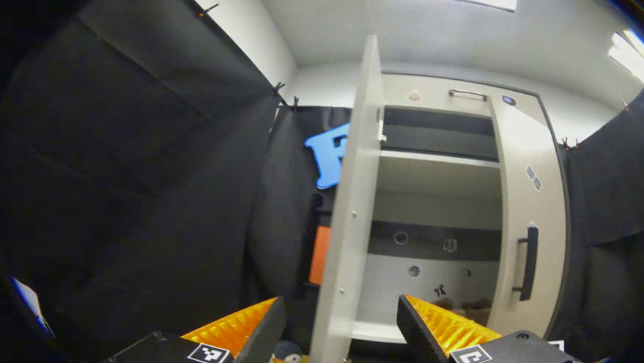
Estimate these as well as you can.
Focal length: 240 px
> Tell me how much more distant the spot at pixel <398, 119> is than the spot at pixel <469, 339>. Use inches. Leave out the unit.
23.2
> Which one is more distant from the lens: the spot at pixel <247, 185> or the spot at pixel <439, 147>?
spot at pixel <247, 185>
> Compared to the spot at pixel <332, 273>, how much farther from the lens is the spot at pixel <409, 140>, in inches? Leave out the unit.
17.8
> At what distance from the camera does the spot at pixel <389, 135> appear, in inches? Leave out the unit.
26.4
> Please estimate how far the spot at pixel <247, 185> lies from the spot at pixel <439, 147>. Use inches. Leave out the unit.
31.9
